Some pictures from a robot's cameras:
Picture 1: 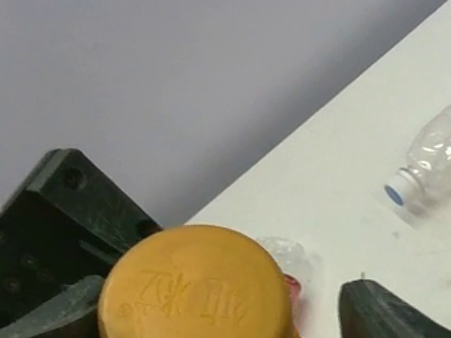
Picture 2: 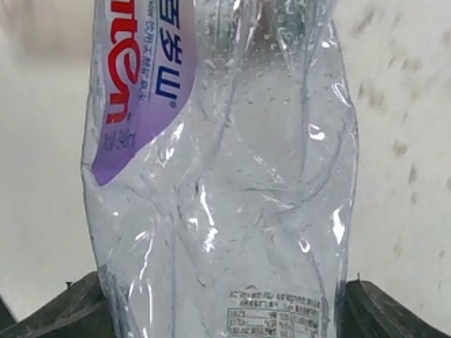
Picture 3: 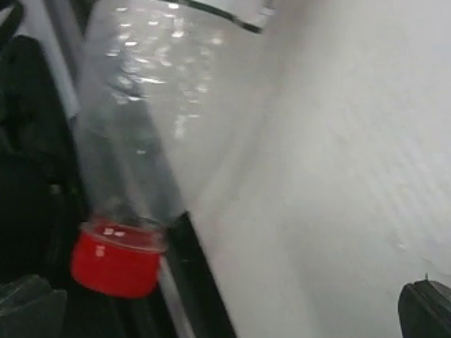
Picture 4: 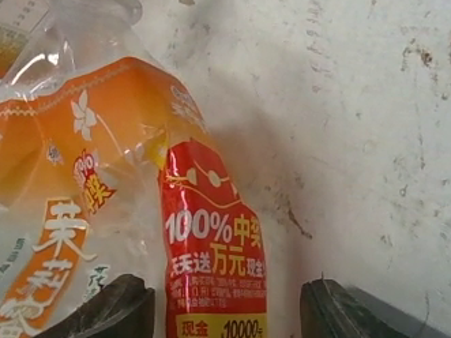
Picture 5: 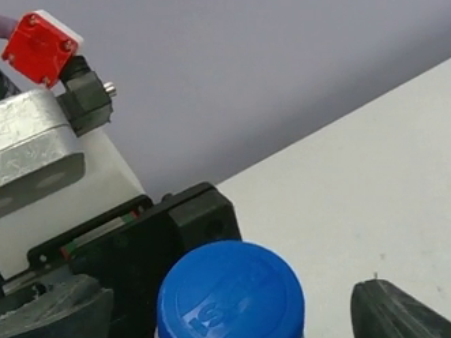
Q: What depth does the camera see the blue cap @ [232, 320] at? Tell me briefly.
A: That's 11.8 centimetres.
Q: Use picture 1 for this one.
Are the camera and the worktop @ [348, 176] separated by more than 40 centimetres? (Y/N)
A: Y
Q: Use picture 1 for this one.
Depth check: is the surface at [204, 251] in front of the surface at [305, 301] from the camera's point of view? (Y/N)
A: Y
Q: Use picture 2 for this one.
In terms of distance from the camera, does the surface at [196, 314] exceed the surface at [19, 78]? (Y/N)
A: N
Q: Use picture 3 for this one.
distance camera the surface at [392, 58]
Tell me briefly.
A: Roughly 19.3 centimetres from the viewpoint.
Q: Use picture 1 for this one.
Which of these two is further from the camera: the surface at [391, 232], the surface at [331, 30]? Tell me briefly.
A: The surface at [331, 30], it's more distant.
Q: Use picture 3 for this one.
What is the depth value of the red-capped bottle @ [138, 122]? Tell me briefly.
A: I'd say 19.9 centimetres.
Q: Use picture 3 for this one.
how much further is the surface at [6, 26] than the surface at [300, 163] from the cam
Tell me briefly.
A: The gap is 8.3 centimetres.
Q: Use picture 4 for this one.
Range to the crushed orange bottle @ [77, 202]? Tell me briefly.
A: It's about 16.4 centimetres away.
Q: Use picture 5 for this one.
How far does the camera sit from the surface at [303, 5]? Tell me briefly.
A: It's 72.2 centimetres away.
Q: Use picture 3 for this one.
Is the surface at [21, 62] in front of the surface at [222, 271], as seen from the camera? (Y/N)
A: N
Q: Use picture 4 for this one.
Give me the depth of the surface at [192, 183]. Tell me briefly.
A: Estimated at 14.0 centimetres.
